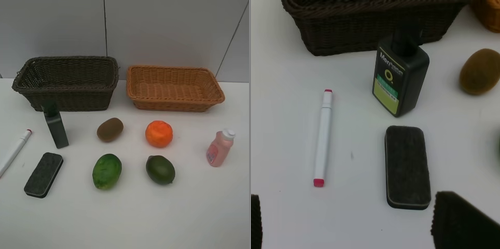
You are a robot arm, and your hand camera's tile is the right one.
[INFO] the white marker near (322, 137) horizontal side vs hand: Left.
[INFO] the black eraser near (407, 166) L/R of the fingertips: Right.
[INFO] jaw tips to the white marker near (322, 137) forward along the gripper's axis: 279 millimetres.
